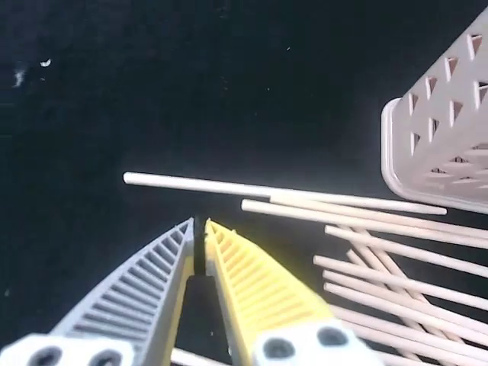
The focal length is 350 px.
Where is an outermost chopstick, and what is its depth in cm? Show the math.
Location: (274, 191)
Edge pixels: (123, 177), (445, 209)
Size in pixels = sqrt((445 - 123)^2 + (209 - 177)^2) = 324 px
Physical size: about 19.6 cm
Distance from the camera = focal length * physical size / size in pixels = 350 * 19.6 / 324 = 21.2 cm
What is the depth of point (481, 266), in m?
0.201
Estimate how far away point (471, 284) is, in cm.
20.0
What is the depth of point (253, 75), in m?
0.238
